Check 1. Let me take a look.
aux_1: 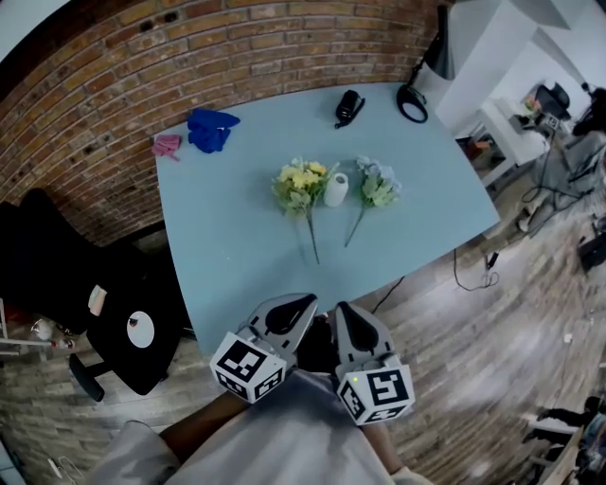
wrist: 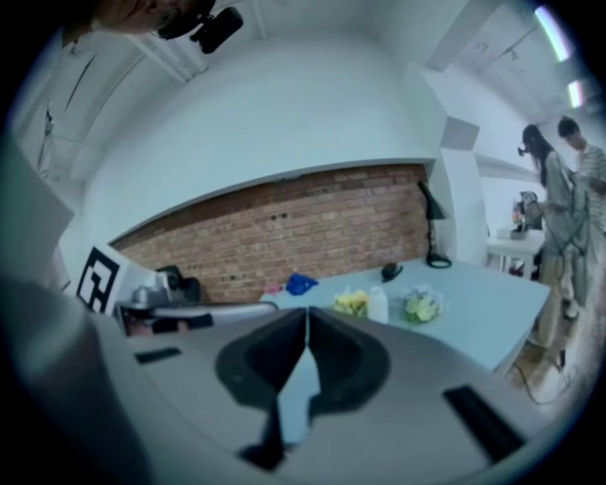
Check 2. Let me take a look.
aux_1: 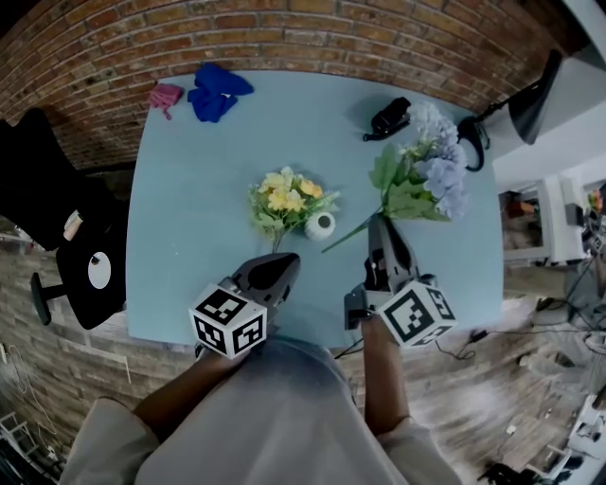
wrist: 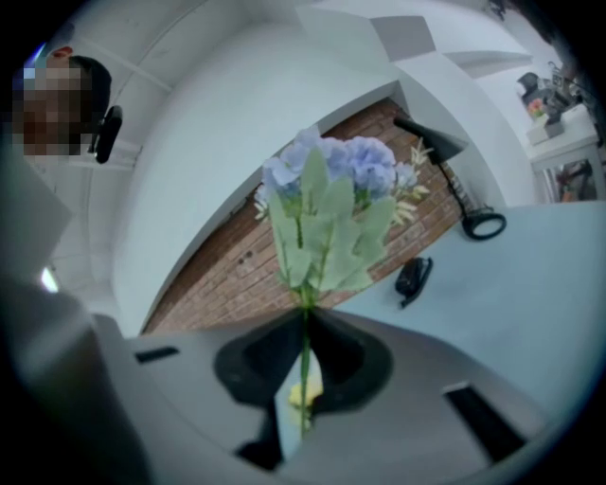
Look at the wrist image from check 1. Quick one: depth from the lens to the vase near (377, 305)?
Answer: approximately 36.7 centimetres
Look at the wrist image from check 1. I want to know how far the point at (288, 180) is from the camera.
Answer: approximately 86.9 centimetres
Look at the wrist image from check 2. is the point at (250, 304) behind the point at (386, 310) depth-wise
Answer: yep
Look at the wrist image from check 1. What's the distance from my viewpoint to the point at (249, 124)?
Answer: approximately 72.2 centimetres
